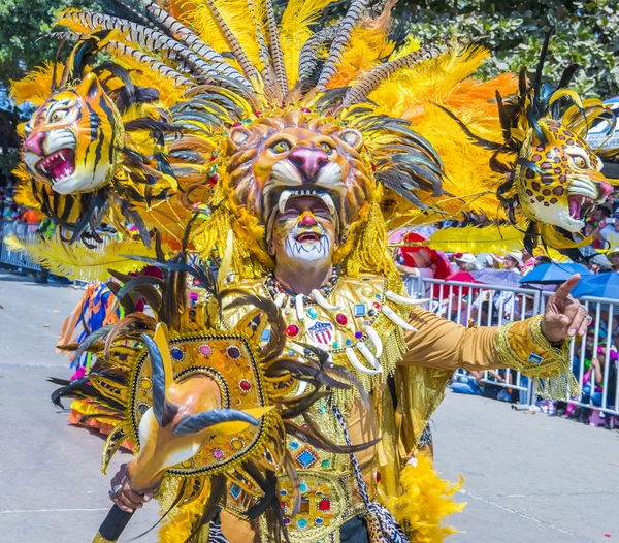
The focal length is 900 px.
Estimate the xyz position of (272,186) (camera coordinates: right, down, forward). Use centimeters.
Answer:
(-11, -26, 275)

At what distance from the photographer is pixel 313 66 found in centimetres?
335

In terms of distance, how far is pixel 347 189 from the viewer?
9.23 feet

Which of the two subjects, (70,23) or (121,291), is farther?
(70,23)

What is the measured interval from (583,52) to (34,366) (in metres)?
6.90

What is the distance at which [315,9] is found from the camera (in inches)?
140

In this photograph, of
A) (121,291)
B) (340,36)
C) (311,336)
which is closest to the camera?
(121,291)

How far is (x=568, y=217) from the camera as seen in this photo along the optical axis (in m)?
2.72

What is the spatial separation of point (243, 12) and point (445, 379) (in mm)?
1554

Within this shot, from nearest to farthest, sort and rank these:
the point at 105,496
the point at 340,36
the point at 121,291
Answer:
the point at 121,291
the point at 340,36
the point at 105,496

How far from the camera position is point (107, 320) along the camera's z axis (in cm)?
651

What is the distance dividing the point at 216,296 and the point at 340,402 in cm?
75

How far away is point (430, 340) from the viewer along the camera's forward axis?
2896mm

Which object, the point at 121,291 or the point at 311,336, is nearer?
the point at 121,291

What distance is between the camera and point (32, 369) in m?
8.42

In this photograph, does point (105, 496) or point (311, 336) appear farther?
point (105, 496)

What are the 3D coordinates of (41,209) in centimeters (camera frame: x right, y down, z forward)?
(-76, -18, 254)

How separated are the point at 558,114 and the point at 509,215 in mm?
359

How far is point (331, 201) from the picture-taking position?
109 inches

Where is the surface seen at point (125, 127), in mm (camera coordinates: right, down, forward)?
(-518, -405, 2520)

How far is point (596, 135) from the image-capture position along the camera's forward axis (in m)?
4.23

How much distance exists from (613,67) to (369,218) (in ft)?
26.9

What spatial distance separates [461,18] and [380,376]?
8.85 meters
